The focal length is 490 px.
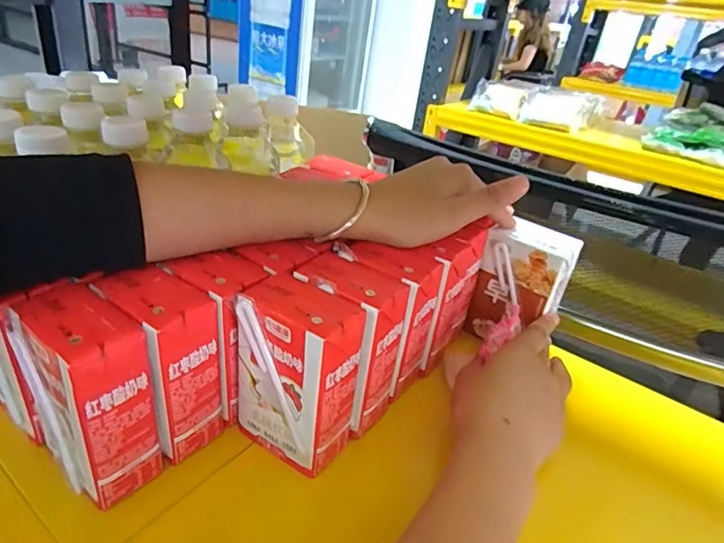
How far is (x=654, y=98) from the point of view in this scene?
2.175 metres

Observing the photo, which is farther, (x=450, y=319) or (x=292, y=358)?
(x=450, y=319)

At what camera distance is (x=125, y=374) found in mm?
241

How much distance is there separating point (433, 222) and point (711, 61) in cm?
241.7

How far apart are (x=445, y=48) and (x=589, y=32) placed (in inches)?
59.21

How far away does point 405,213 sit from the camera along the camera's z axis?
339mm

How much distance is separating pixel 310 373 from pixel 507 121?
121.8cm

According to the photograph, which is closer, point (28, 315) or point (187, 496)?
point (28, 315)

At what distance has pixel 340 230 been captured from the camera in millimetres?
328

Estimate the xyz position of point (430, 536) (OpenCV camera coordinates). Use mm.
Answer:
(32, 126, 238)

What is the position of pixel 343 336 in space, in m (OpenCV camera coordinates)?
(-0.010, 0.035, 0.266)

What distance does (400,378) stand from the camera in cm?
35.5

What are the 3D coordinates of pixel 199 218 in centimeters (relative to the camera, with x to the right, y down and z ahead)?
(-9.7, -3.2, 28.8)

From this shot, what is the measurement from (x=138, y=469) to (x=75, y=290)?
0.351 ft

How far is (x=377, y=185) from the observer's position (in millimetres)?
357

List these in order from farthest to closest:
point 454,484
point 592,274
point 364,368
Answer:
point 592,274, point 364,368, point 454,484

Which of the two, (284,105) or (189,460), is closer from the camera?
(189,460)

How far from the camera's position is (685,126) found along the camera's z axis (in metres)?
1.201

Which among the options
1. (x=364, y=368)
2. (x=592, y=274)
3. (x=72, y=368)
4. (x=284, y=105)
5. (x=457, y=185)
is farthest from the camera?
(x=592, y=274)

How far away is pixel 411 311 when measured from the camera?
32.5cm

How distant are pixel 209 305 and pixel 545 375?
0.229m

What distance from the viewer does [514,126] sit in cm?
131.7

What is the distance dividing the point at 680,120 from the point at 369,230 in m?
1.187
